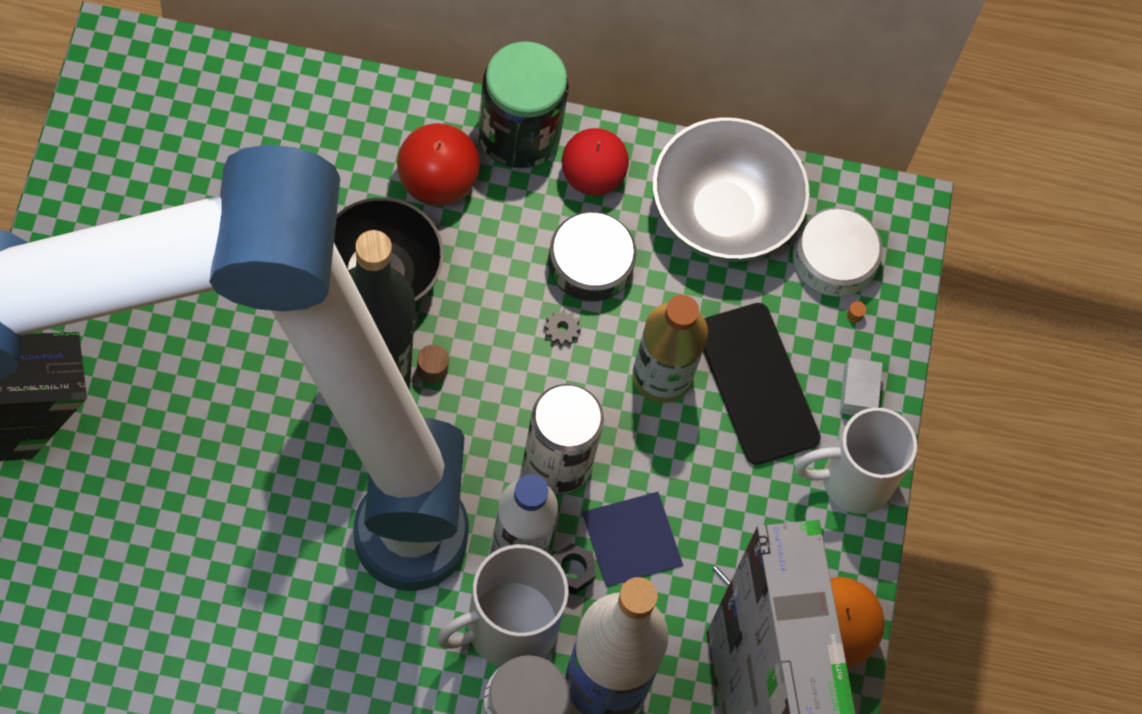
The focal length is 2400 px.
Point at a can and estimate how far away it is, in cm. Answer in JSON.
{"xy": [837, 252], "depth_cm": 235.9}
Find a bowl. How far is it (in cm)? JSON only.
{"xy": [730, 189], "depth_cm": 241.1}
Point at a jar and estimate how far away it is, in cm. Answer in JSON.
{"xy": [523, 104], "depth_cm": 229.9}
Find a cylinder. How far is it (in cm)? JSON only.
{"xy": [433, 364], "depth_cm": 228.6}
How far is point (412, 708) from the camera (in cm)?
218.2
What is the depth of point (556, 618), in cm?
211.4
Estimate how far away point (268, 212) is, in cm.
161.2
